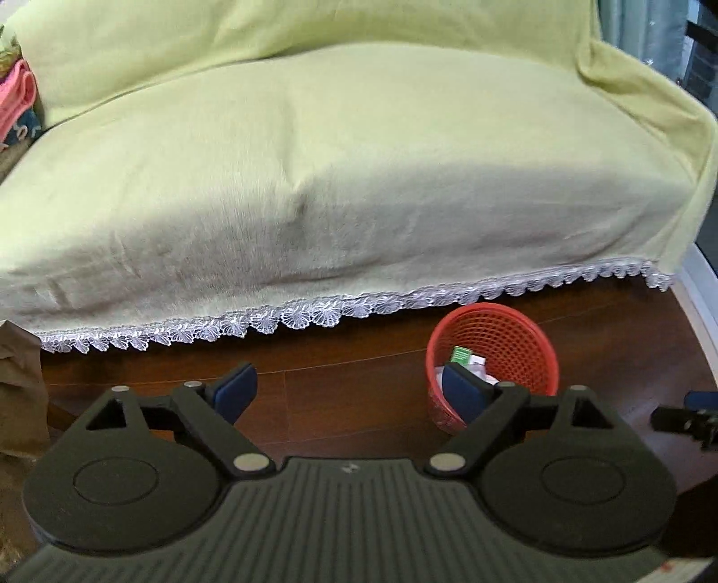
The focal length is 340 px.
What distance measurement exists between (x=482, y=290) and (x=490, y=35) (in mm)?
665

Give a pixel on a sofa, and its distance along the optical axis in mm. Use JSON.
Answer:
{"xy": [341, 170], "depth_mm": 371}

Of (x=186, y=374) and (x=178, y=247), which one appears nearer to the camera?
(x=178, y=247)

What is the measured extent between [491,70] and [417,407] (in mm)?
730

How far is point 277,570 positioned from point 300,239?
0.401 m

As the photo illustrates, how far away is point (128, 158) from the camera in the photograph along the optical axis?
1.250ft

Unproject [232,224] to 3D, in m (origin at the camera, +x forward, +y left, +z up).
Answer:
(0.373, 0.148, 0.080)

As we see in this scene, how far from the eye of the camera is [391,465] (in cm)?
6.2

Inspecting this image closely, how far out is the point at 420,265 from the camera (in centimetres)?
51.1

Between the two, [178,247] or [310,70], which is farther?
[310,70]

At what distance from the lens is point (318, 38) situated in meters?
0.641

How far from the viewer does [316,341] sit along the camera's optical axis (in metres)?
0.677

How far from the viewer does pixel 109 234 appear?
33.8 cm

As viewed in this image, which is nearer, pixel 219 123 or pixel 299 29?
pixel 219 123

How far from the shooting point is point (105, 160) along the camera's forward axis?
38.2cm

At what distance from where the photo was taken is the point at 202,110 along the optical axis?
1.486 feet

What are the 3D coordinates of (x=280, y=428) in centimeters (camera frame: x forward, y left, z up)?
(57.3, 14.3, -25.2)

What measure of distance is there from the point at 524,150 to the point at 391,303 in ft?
1.063
